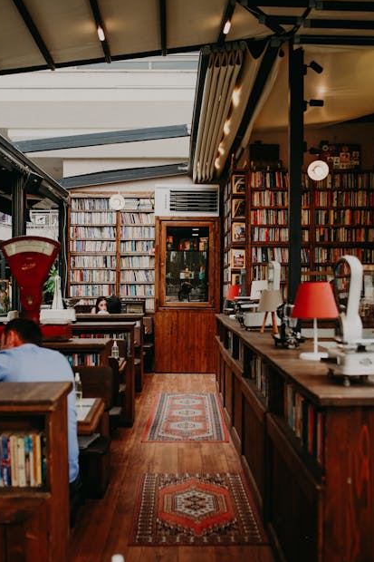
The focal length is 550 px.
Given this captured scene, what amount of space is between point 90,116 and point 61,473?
987cm

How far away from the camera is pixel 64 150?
1070cm

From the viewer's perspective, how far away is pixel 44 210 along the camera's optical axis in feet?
64.7

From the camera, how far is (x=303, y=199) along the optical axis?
28.0ft

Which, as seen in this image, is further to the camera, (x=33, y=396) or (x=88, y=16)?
(x=88, y=16)

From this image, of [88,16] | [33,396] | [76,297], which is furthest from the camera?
[76,297]

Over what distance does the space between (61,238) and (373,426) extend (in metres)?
8.60

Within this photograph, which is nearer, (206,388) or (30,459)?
(30,459)

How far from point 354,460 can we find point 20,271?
251 cm

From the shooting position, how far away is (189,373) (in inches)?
385

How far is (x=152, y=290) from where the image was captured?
1072 centimetres

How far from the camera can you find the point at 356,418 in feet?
6.86

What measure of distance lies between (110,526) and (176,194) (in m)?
7.49

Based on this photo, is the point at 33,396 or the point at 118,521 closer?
the point at 33,396

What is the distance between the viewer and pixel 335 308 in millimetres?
3071

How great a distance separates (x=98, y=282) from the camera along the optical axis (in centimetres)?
1057

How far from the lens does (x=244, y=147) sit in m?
8.67

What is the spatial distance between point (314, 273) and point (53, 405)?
232 inches

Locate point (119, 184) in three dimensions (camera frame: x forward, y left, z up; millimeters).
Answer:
(10741, 1310, 1881)

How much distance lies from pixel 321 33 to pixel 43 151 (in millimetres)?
6539

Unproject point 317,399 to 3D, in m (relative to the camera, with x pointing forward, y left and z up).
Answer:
(2.08, -0.50, -0.45)

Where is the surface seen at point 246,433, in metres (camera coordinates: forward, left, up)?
(4.32, -0.48, -1.22)

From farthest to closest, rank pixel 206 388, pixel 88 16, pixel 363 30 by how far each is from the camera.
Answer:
1. pixel 206 388
2. pixel 363 30
3. pixel 88 16
